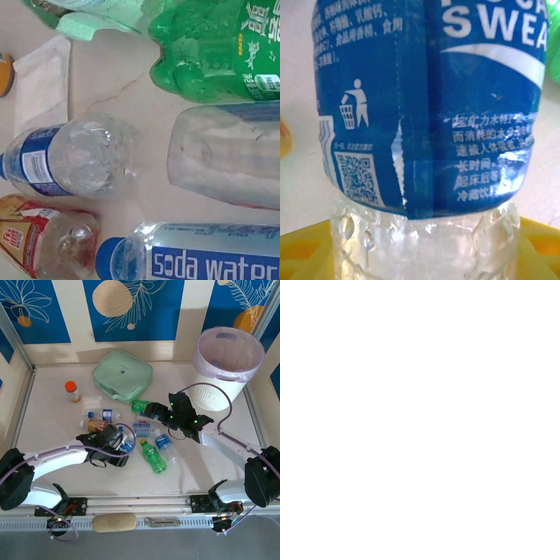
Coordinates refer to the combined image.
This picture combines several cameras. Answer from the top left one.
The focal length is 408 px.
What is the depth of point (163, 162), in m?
0.295
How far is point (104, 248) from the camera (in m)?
0.268
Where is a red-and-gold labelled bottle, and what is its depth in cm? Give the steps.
Location: (36, 240)
Edge pixels: (30, 276), (48, 202)
Span in pixels = √((48 - 30)² + (276 - 202)²) = 76 px
True span ≈ 5.5 cm
Depth = focal length · true span / span in pixels = 408 · 5.5 / 76 = 29.5 cm
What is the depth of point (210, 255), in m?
0.193
